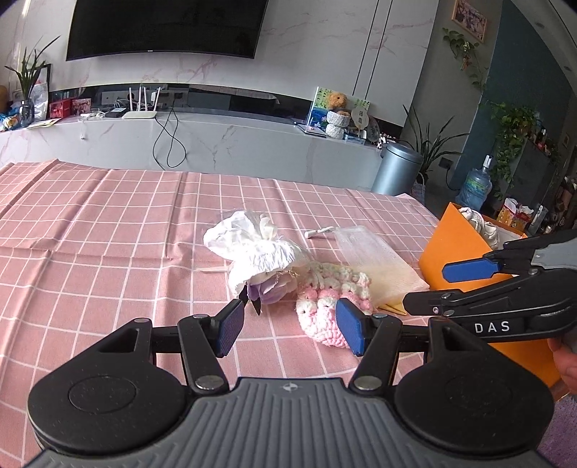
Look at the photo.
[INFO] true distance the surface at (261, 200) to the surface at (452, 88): 211.2 cm
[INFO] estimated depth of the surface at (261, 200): 45.4 cm
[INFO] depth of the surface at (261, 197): 46.5 cm
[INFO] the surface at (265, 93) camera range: 146.4 cm
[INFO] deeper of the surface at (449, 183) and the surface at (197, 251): the surface at (449, 183)
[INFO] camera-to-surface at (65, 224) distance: 28.3 cm
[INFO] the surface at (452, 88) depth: 161.1 cm
